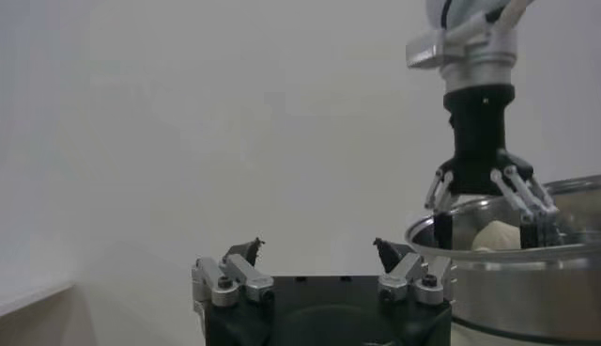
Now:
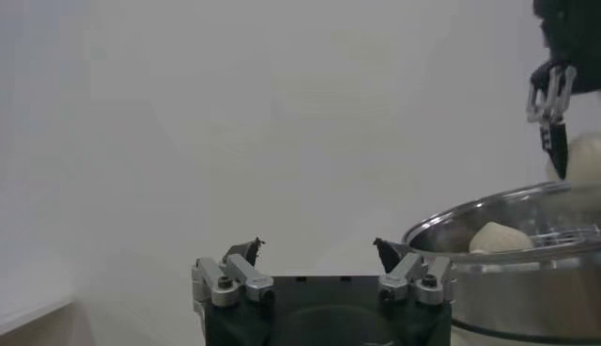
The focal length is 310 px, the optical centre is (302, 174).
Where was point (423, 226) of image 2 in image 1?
[426, 222]
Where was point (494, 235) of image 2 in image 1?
[498, 233]
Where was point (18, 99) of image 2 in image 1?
[21, 82]
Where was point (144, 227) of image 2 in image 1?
[144, 214]
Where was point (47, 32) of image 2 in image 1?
[51, 15]
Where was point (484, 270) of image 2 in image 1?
[488, 268]
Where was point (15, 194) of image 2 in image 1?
[17, 177]
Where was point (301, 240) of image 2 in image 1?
[302, 233]
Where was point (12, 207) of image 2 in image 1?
[14, 190]
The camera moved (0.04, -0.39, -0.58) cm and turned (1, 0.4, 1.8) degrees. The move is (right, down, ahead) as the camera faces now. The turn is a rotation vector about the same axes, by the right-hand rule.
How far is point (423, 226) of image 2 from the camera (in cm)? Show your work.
Match in image 1: (426, 222)
Lens distortion: small
With the camera's turn undone = (426, 222) rotated by (-1, -0.4, -1.8) degrees = (425, 224)
Parallax in x = 425 - 423 = 2 px, too small to triangulate
Estimated depth ≈ 43.1 cm
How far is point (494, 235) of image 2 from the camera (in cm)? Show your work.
Match in image 1: (498, 233)
Lens distortion: small
With the camera's turn undone = (498, 233) rotated by (-1, -0.4, -1.8) degrees = (497, 232)
Parallax in x = 497 - 494 = 3 px, too small to triangulate
Estimated depth ≈ 40.5 cm
